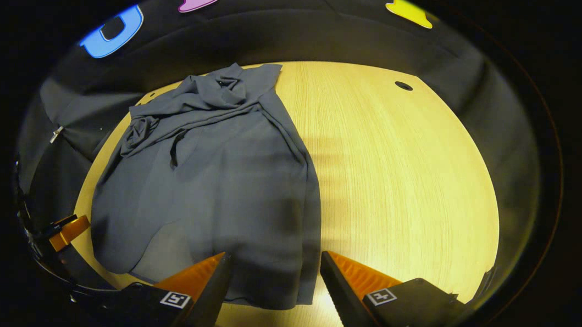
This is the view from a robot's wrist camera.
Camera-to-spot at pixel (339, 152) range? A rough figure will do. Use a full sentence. From the viewpoint of this photo, the spot at pixel (339, 152) is 257 mm away.
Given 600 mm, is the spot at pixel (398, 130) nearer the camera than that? yes
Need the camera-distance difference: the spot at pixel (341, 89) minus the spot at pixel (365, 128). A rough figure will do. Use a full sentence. The distance from the camera to the spot at pixel (341, 89) exceeds that to the spot at pixel (365, 128) by 86 mm.
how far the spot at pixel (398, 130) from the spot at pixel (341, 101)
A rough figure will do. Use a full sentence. Between the spot at pixel (398, 130) and the spot at pixel (341, 101), the distance is 133 mm.
